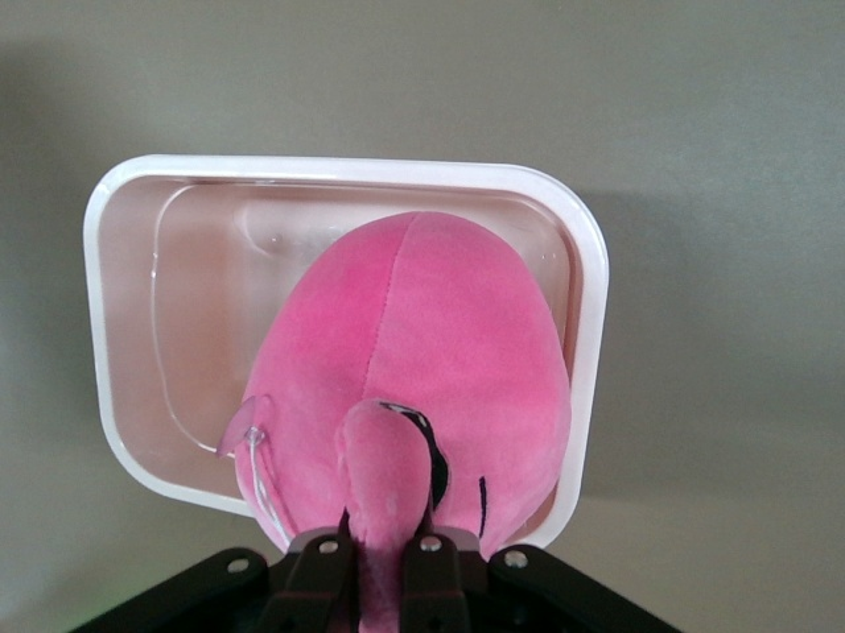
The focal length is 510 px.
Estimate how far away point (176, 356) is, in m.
0.408
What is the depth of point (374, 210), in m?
0.412
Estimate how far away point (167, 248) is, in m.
0.387
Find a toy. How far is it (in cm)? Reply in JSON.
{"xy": [409, 383], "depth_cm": 16.6}
